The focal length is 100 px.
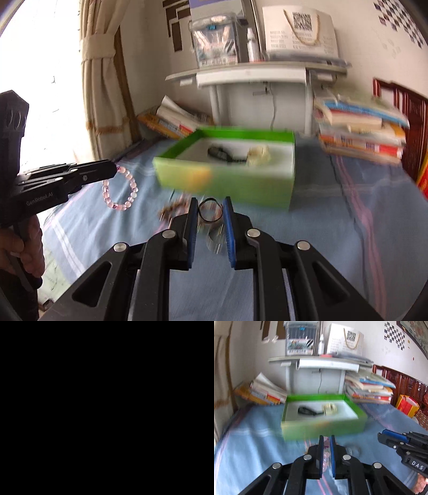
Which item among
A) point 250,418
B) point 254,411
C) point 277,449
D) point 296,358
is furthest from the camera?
point 254,411

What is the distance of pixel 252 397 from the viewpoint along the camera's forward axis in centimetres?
42.7

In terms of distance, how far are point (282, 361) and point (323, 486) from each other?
0.398 meters

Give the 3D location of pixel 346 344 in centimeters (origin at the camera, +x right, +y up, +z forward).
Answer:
(14.0, 36.0, 47.2)

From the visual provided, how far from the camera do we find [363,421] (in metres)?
0.313

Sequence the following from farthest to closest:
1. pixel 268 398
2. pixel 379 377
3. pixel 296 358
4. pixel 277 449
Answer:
pixel 379 377
pixel 268 398
pixel 296 358
pixel 277 449

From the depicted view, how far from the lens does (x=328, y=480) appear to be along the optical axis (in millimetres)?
191

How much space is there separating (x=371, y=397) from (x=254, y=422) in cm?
64.1

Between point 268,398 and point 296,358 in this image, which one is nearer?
point 296,358

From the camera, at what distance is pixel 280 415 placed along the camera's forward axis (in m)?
0.415

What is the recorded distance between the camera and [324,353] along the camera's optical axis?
0.486 m

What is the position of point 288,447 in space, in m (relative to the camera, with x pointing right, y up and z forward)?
(-0.097, -0.117, 0.270)

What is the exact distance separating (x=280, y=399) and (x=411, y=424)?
74.5cm

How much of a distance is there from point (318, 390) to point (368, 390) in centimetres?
33.9

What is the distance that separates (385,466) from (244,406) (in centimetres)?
68.6

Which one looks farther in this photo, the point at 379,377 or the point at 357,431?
the point at 379,377

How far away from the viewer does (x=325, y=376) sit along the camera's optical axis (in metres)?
0.658

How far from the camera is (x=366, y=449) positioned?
0.274 m

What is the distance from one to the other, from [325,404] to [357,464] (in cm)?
40.9

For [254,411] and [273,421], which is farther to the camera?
[254,411]

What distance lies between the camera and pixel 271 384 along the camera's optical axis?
0.427m

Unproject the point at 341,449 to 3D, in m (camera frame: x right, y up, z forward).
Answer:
(0.020, -0.041, 0.091)

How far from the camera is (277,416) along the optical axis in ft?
1.327
